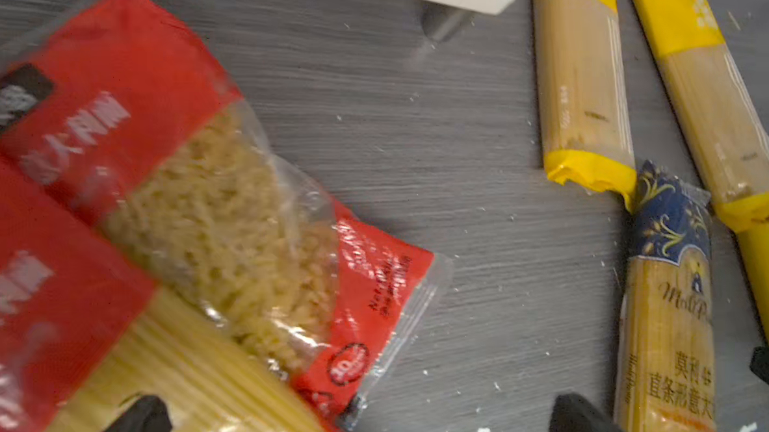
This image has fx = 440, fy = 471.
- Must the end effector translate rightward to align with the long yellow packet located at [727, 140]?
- Yes.
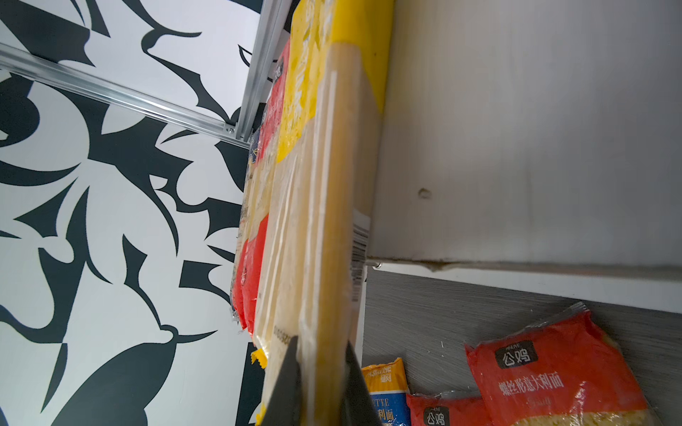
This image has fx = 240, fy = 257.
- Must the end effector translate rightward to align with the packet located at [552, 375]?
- Yes.
